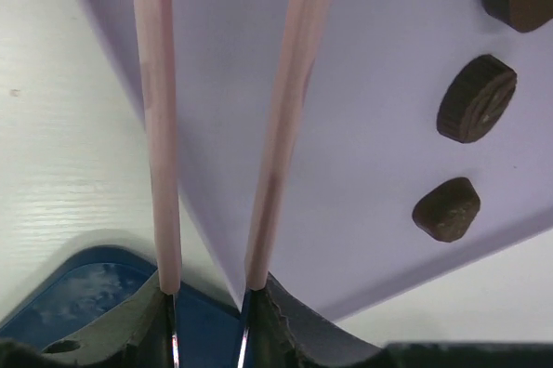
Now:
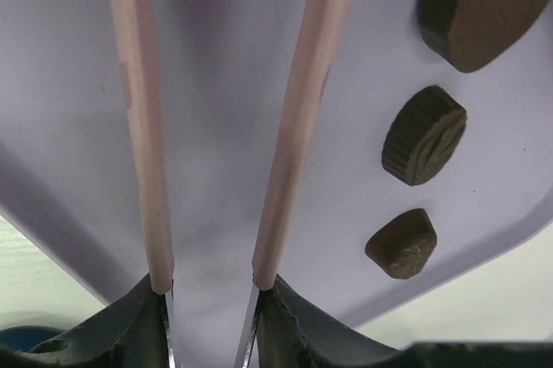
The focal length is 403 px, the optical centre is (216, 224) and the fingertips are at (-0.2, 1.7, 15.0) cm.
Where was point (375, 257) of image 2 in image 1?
[421, 222]
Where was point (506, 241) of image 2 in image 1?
[544, 221]
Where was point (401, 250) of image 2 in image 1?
[448, 211]
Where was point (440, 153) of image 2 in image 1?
[491, 112]
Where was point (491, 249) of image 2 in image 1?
[528, 228]
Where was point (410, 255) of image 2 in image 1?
[455, 216]
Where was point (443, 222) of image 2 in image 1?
[485, 195]
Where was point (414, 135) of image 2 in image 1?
[469, 95]
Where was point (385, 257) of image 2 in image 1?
[431, 221]
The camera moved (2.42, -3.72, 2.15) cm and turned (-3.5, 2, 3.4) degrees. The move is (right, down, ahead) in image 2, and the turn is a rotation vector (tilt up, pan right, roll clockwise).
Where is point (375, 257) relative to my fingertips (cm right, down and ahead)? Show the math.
Same point in image 1: (421, 222)
Lens distortion: small
Without the rotation = (421, 222) rotated by (3.5, -2, -3.4) degrees = (403, 186)
Shift in y = 186 - 257 = -71 px
Pixels from centre = 186 - 224 = -38 px
Depth = (focal length * move down - pixels from centre * move ahead) / shift = (403 * (-3.72) - (-38) * 2.15) / (-71) = (-1499.16 - (-81.7)) / (-71) = -1417.46 / (-71) = 20.0 cm
Right of the camera = (x - centre x) * depth / focal length = (375 - 216) * 20.0 / 403 = 7.9 cm
Down from the camera = (y - centre y) * depth / focal length = (257 - 224) * 20.0 / 403 = 1.6 cm
Offset = (right, down, depth) - fingertips = (7.9, 1.6, 20.0) - (-0.2, 1.7, 15.0) = (8.1, -0.1, 5.0) cm
If I closed now, would that point be between the fingertips? no
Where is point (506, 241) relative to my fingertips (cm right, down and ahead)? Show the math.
Same point in image 1: (544, 221)
Lens distortion: small
Without the rotation = (544, 221) rotated by (3.5, -2, -3.4) degrees = (521, 178)
Shift in y = 178 - 241 = -63 px
Pixels from centre = 178 - 224 = -46 px
Depth = (focal length * move down - pixels from centre * move ahead) / shift = (403 * (-3.72) - (-46) * 2.15) / (-63) = (-1499.16 - (-98.9)) / (-63) = -1400.26 / (-63) = 22.2 cm
Right of the camera ≈ 16.2 cm
Down from the camera ≈ 0.9 cm
Offset = (right, down, depth) - fingertips = (16.2, 0.9, 22.2) - (-0.2, 1.7, 15.0) = (16.4, -0.8, 7.2) cm
If I closed now, would that point be between the fingertips? no
